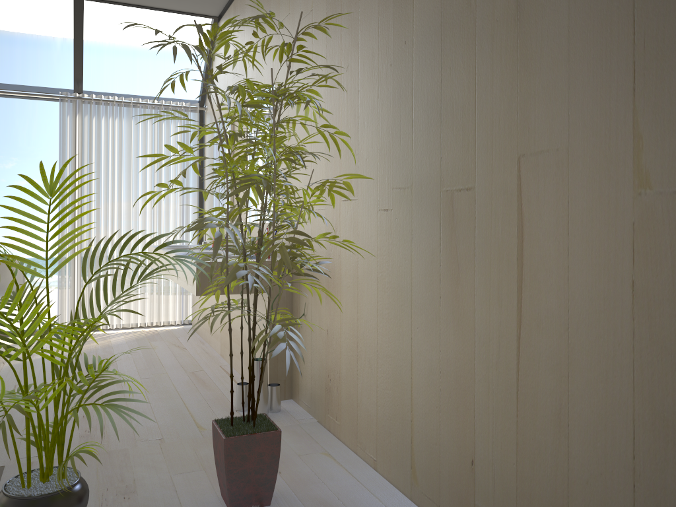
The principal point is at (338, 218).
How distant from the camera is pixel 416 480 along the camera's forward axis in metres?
2.05

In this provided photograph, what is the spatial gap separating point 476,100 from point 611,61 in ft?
1.59

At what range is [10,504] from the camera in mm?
1639

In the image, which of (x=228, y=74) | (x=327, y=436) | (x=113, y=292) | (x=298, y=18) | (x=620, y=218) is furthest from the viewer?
(x=228, y=74)

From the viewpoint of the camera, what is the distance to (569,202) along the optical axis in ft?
4.65

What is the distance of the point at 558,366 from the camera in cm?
145

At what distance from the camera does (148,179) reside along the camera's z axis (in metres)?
5.38

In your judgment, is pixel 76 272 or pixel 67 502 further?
pixel 76 272

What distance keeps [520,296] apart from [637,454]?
1.52ft

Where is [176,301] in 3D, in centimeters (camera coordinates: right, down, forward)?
(-150, 77, 542)

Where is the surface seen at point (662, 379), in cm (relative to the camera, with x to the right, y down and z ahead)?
(66, 33, 119)

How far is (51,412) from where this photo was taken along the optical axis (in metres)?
3.01

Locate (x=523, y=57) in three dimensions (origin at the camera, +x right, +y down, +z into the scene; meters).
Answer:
(0.50, -0.43, 1.57)

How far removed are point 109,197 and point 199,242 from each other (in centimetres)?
91

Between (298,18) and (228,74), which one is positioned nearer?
(298,18)

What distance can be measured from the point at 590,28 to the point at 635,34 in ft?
0.43

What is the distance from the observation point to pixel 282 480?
223cm

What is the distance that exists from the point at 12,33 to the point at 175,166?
448 inches

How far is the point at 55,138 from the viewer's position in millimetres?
14390

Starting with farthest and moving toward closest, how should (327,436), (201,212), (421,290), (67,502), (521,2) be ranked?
(327,436) > (201,212) > (421,290) > (67,502) > (521,2)

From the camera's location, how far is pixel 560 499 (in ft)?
4.71

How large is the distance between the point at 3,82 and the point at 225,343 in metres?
12.8

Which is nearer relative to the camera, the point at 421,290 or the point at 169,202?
the point at 421,290
